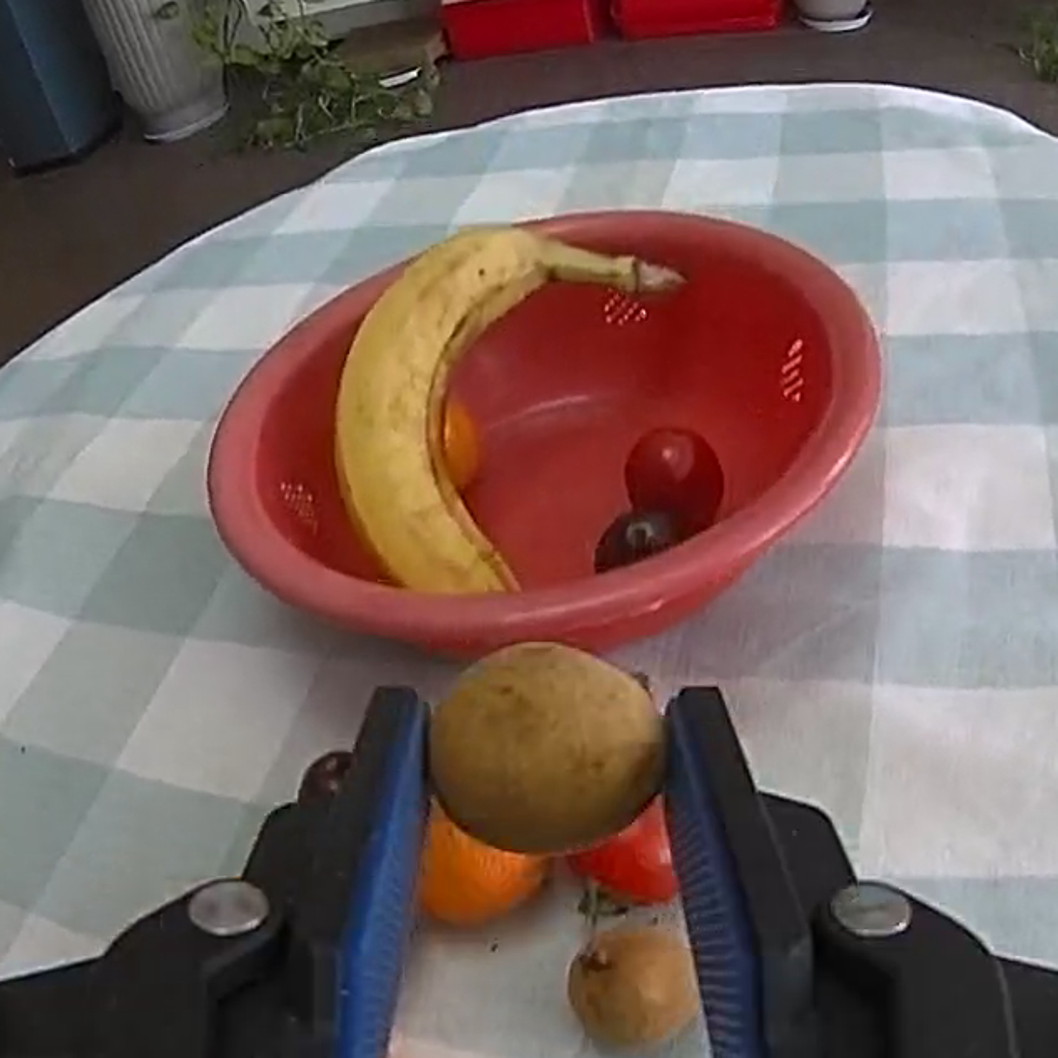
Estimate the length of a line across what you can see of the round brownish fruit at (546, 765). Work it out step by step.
True size ≈ 2.4 cm
Edges: (546, 644), (546, 853)
Size in pixels = 853 - 644 = 209 px
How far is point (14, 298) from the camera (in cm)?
182.3
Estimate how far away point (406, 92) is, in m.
1.997
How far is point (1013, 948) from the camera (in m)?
0.185
